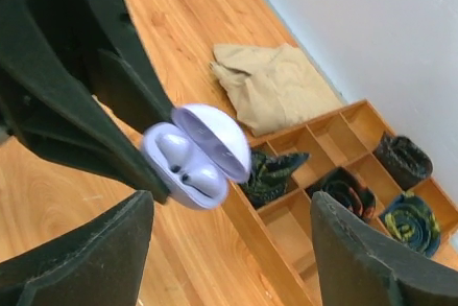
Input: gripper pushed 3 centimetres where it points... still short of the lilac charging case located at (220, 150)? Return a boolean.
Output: True
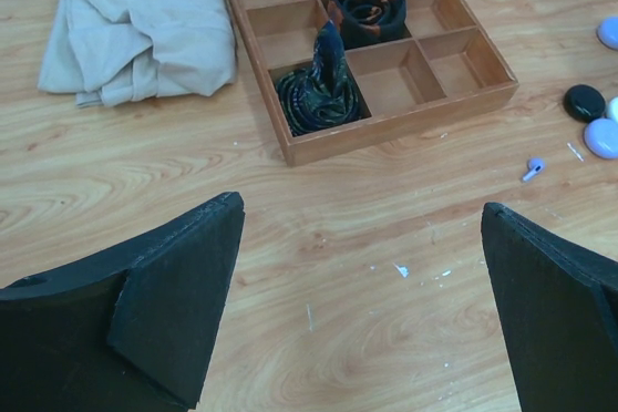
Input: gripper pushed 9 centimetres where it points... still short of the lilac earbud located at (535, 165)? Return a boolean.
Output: True
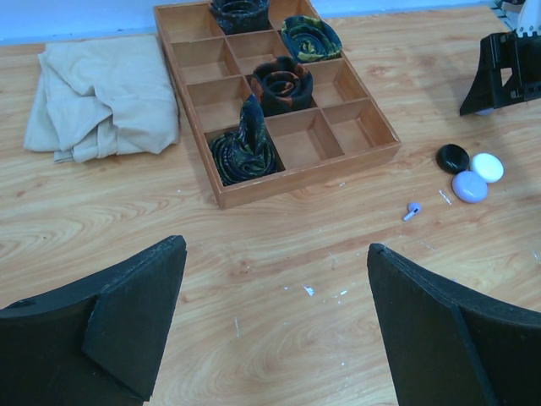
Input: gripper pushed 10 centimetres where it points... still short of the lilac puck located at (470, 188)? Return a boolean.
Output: True
